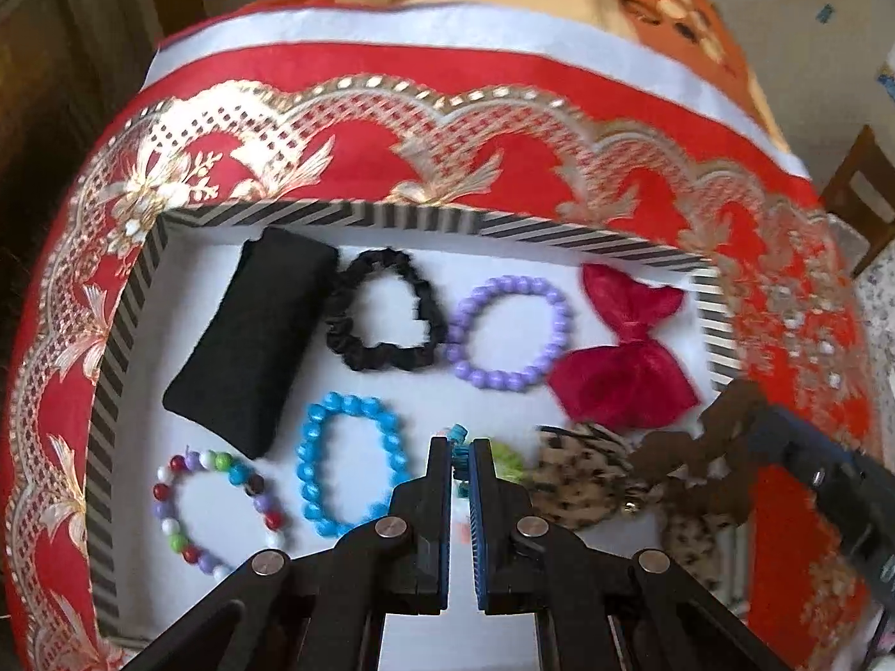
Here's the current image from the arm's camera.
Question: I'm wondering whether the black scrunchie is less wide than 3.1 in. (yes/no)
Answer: yes

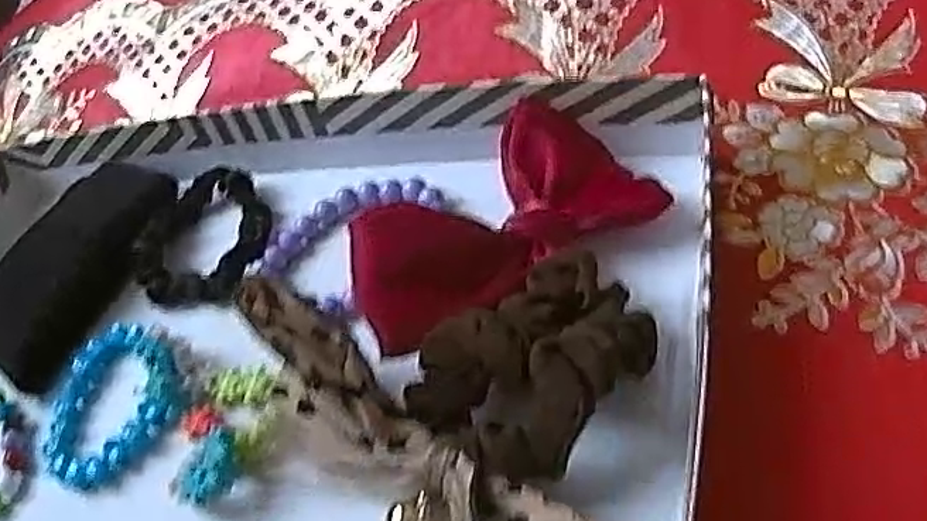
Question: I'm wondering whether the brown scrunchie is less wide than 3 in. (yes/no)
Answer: yes

